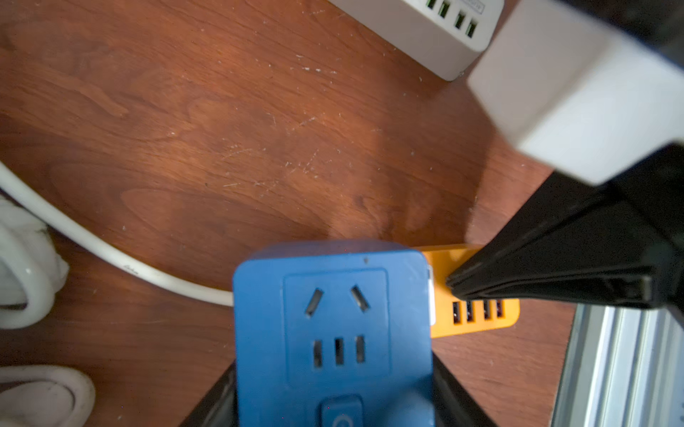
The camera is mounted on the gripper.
the point at (475, 208) camera distance: 7.3 in
nearer item, the point at (280, 311) vs the point at (278, 39): the point at (280, 311)
the point at (425, 81) depth from viewpoint: 7.1 in
the point at (357, 126) distance to camera: 6.6 in
the point at (92, 288) depth from viewpoint: 5.4 in
viewer distance to the point at (72, 386): 4.9 in
line length the point at (72, 386) to the point at (280, 311): 5.7 in
